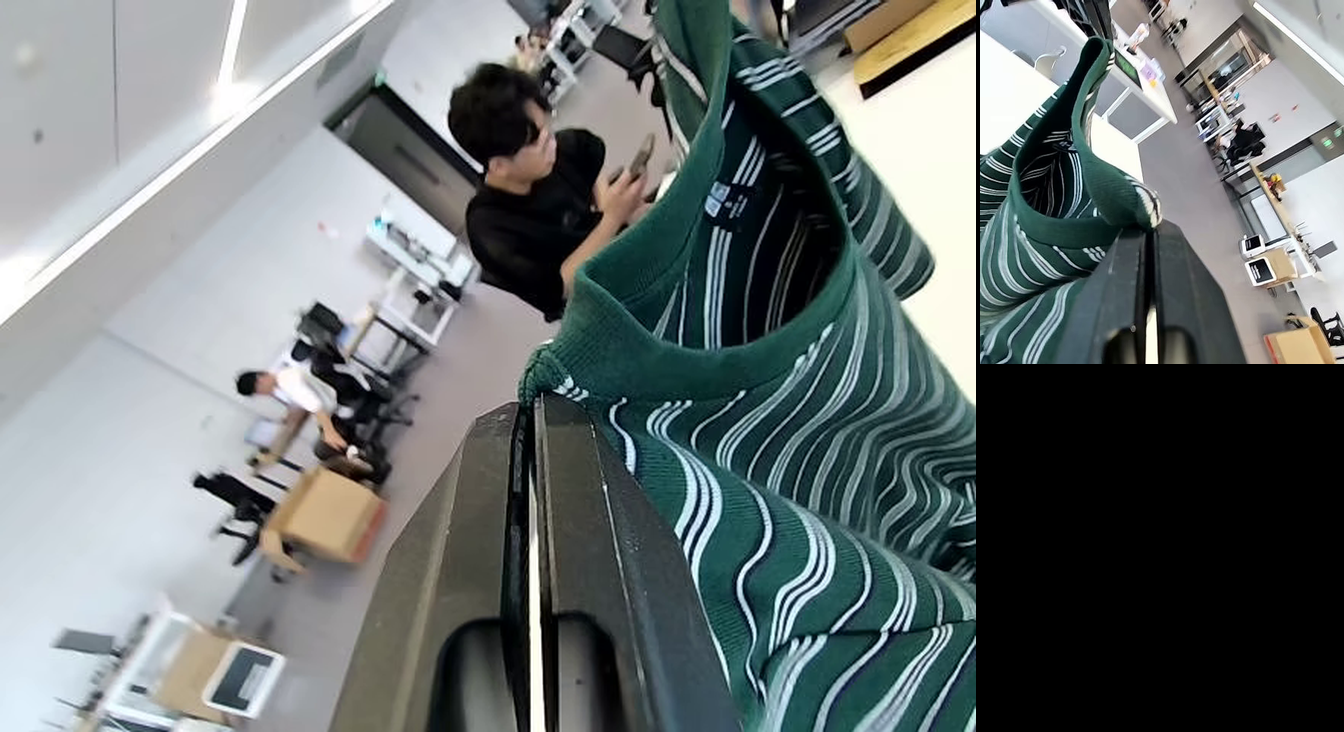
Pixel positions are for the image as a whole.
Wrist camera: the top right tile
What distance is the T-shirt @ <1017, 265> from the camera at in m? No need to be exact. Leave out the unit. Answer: 0.12
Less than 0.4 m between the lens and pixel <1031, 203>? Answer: yes
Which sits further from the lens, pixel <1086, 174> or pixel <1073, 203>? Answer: pixel <1073, 203>
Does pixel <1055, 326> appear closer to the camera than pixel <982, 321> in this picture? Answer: yes
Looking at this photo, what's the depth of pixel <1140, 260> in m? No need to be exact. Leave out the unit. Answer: 0.07
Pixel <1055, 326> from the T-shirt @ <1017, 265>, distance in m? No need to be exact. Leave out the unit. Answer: 0.04
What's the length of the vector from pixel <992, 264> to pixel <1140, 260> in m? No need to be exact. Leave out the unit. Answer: 0.11
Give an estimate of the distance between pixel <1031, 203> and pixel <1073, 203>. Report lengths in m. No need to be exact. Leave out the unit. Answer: 0.03
